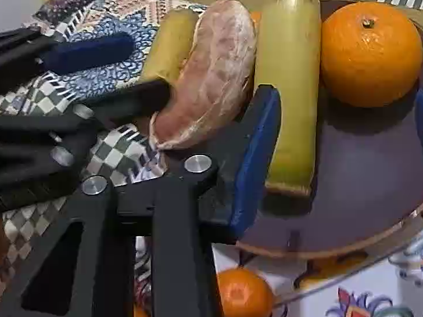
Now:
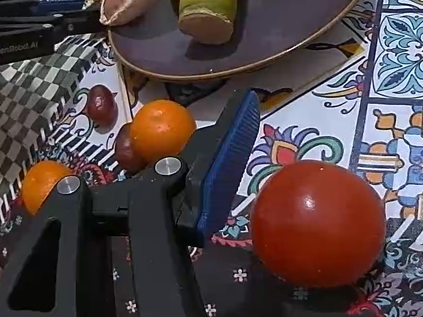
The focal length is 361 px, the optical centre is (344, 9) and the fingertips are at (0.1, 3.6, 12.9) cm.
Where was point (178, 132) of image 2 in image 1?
[255, 306]
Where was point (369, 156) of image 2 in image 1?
out of view
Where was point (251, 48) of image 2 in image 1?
[327, 213]
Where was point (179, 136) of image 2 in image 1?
[257, 310]
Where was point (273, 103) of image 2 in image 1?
[349, 265]
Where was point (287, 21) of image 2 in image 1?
[368, 186]
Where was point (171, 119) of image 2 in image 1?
[250, 297]
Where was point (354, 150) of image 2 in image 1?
out of view
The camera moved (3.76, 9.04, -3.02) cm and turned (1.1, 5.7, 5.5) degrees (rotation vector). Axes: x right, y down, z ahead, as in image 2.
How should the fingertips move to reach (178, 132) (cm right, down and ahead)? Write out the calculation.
In image 1: (255, 306)
Lens distortion: too large to triangulate
Estimated depth ≈ 14.5 cm
Right of the camera ≈ -7.6 cm
Down from the camera ≈ 5.6 cm
From the fingertips = (right, down, depth) − fingertips = (-7.6, 5.6, 14.5) − (0.1, 3.6, 12.9) = (-7.7, 2.0, 1.6) cm
Between the fingers? no
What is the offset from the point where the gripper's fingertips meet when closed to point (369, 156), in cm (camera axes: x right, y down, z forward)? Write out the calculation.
In image 1: out of view, so can't triangulate
Estimated depth ≈ 15.5 cm
Right of the camera ≈ 1.1 cm
Down from the camera ≈ 6.7 cm
From the fingertips = (right, down, depth) − fingertips = (1.1, 6.7, 15.5) − (0.1, 3.6, 12.9) = (1.0, 3.1, 2.6) cm
Between the fingers? no
